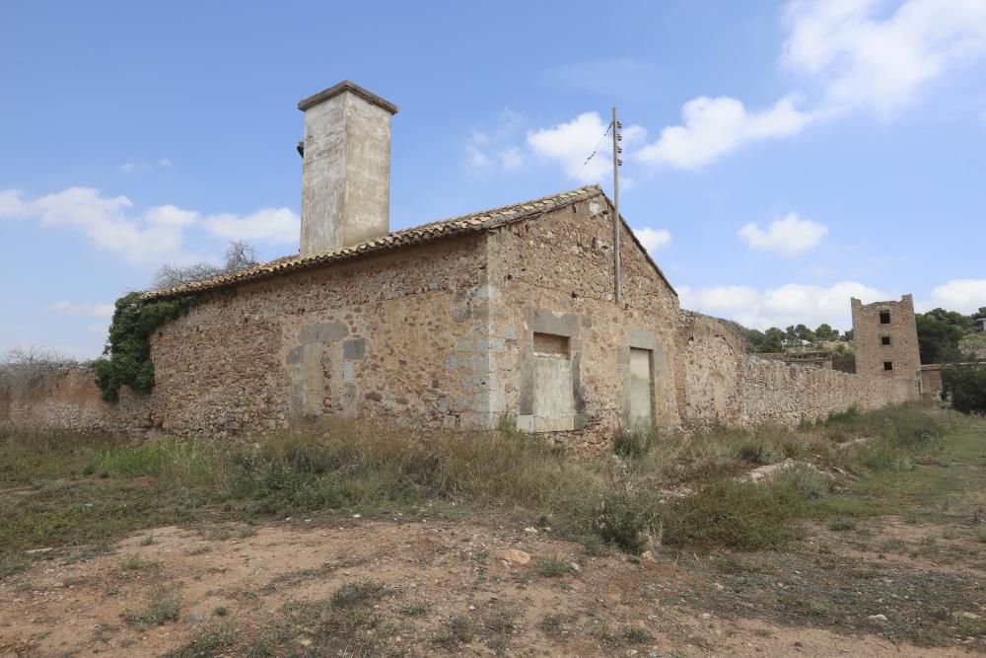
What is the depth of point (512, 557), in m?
4.699
